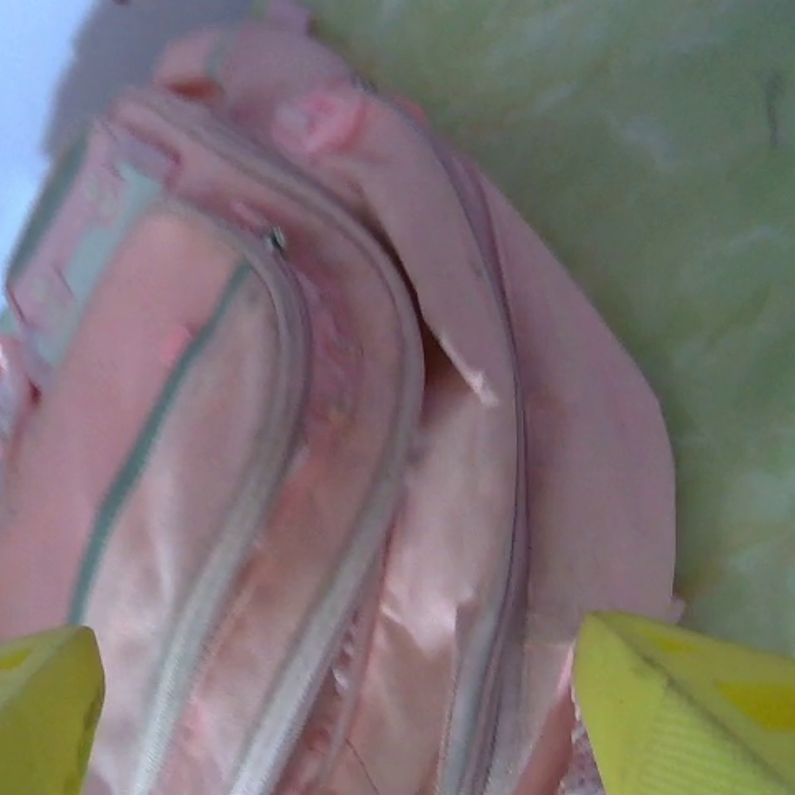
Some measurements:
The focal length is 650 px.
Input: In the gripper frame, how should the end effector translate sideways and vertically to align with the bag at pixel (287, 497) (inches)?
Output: left: 0.5 in, down: 1.3 in
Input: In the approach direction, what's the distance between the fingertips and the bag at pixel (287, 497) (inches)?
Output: 3.6 in
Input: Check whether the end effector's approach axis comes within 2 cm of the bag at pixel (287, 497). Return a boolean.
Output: false
